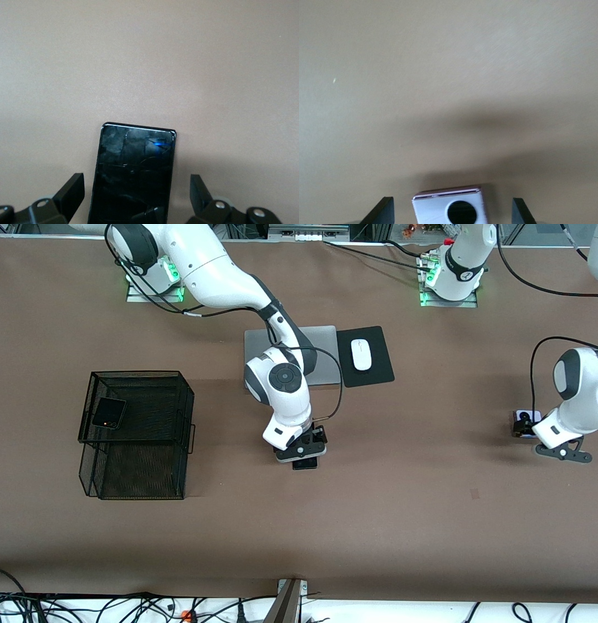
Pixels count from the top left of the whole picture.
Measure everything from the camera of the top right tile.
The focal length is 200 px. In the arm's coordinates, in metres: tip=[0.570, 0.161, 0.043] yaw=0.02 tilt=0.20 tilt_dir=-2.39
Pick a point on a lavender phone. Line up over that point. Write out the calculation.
Lavender phone: at (434, 222)
Spot straight below the gripper: (463, 174)
Offset right in the picture ≈ -0.030 m
Offset up in the picture ≈ -0.049 m
Picture right, in the arm's axes = (cos(yaw), sin(yaw)) = (cos(0.02), sin(0.02)) = (1.000, 0.020)
Picture up, in the arm's axes = (-sin(yaw), cos(yaw)) = (-0.020, 1.000)
Move = offset right × picture right + offset up × picture up = -0.030 × (1.000, 0.020) + (-0.049) × (-0.020, 1.000) = (-0.029, -0.050) m
Goal = tip + move = (0.570, 0.161) + (-0.029, -0.050) = (0.541, 0.111) m
Distance to move = √((-0.029)² + (-0.050)²) = 0.058 m
Lined up before moving (within 0.02 m)? 0.058 ≥ 0.02, so no
